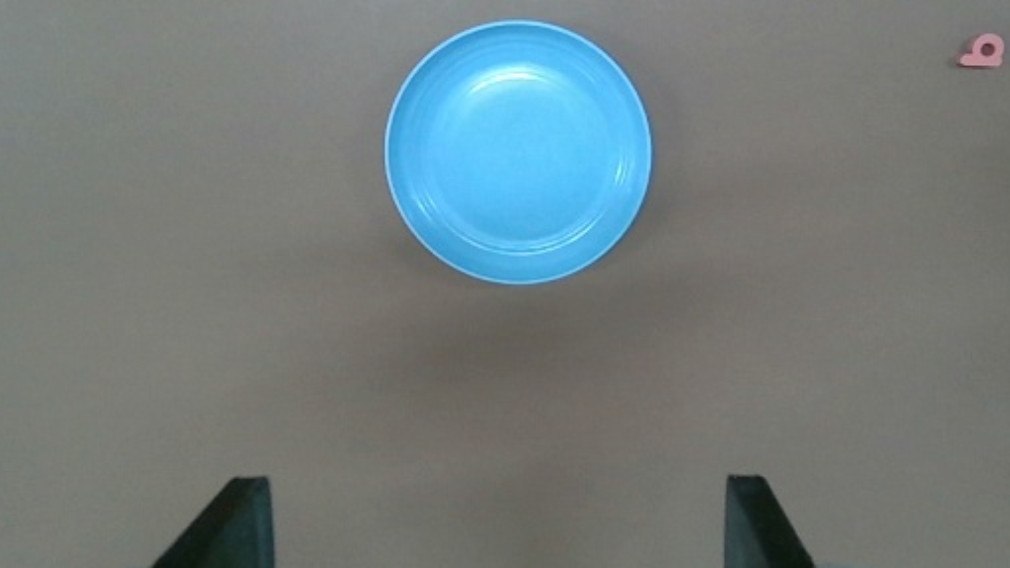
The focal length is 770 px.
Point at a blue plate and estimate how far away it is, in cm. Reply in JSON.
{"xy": [518, 153], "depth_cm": 58.9}
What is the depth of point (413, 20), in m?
0.574
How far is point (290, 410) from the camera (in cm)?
63.2
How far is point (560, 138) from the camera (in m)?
0.588
